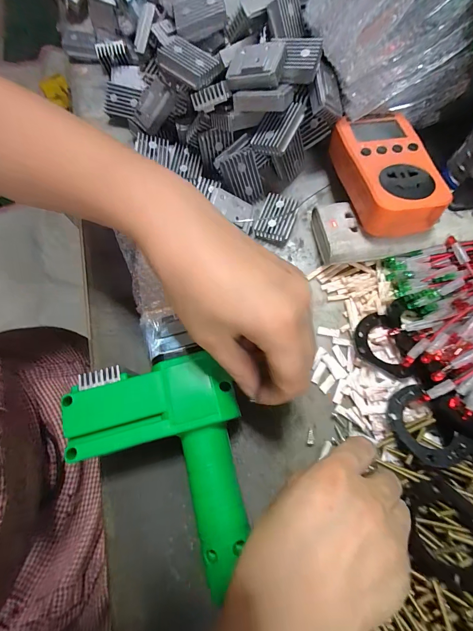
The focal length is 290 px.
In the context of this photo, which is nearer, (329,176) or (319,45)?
(319,45)

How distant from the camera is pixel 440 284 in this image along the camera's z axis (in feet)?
0.797

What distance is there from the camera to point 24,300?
1107 millimetres

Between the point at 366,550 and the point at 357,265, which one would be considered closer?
the point at 366,550

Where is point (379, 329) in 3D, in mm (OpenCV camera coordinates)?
(125, 12, 255)

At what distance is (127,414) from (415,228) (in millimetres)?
266

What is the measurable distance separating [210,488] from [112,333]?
6.25 inches

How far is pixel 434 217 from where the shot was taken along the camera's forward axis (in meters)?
0.234

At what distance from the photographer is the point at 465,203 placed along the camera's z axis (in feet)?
0.853

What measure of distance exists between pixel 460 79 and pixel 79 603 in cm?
65.4

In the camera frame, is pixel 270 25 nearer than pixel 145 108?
Yes

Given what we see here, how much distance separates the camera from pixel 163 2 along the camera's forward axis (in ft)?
0.890

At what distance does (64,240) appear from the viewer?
1.122 meters

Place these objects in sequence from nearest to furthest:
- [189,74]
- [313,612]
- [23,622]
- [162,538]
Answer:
1. [313,612]
2. [162,538]
3. [189,74]
4. [23,622]

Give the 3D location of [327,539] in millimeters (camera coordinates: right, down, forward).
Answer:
(46, 113, 147)

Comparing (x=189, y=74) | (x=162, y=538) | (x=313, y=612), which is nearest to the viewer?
(x=313, y=612)

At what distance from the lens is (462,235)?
0.254m

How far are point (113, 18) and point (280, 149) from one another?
0.282 meters

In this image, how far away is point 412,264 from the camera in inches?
10.01

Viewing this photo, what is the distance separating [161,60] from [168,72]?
0.55 inches

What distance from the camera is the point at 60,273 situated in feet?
3.713

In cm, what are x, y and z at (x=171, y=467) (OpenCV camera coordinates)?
(-5.3, 12.2, 23.5)

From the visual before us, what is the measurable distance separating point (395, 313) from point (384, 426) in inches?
3.82
